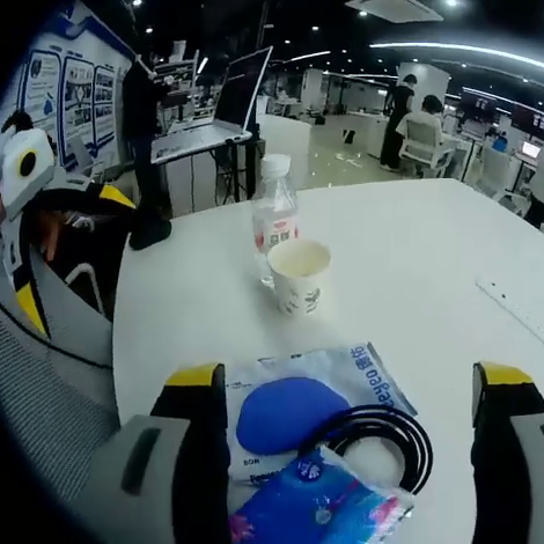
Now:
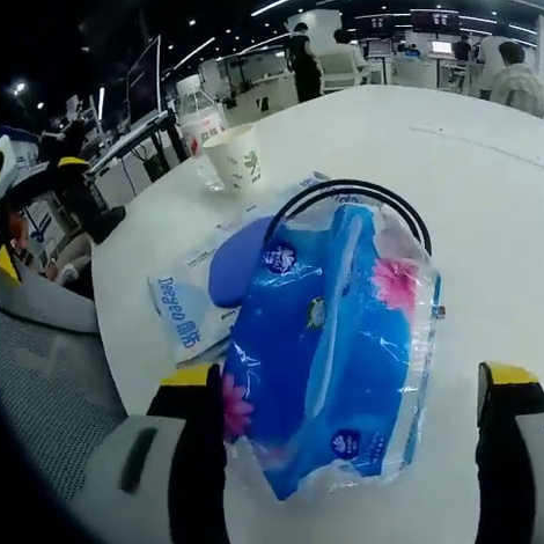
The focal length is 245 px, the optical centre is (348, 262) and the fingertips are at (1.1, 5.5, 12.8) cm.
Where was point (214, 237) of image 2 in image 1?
[253, 369]
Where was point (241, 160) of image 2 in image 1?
[302, 295]
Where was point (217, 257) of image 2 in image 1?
[252, 397]
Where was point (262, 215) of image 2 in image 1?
[305, 372]
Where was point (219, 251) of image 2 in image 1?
[255, 392]
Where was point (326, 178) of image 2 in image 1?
[377, 362]
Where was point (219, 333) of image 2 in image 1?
[239, 476]
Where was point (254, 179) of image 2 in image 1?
[308, 310]
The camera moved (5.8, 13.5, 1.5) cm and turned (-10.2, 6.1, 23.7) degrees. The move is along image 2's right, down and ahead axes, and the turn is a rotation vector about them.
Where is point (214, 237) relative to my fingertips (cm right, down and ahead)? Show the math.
Match in image 1: (253, 369)
Lens distortion: too large to triangulate
Depth ≈ 22.5 cm
Right of the camera ≈ -13.8 cm
Down from the camera ≈ -2.6 cm
Offset = (right, down, depth) - fingertips = (-13.8, -2.6, 22.5) - (1.1, 5.5, 12.8) = (-14.9, -8.1, 9.7) cm
If I closed now, would that point be between the fingertips? no
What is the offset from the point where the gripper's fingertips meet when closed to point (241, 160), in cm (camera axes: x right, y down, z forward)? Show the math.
Match in image 1: (302, 295)
Lens distortion: too large to triangulate
Depth ≈ 25.2 cm
Right of the camera ≈ -12.7 cm
Down from the camera ≈ -12.1 cm
Offset = (right, down, depth) - fingertips = (-12.7, -12.1, 25.2) - (1.1, 5.5, 12.8) = (-13.8, -17.6, 12.4) cm
If I closed now, would that point be between the fingertips? no
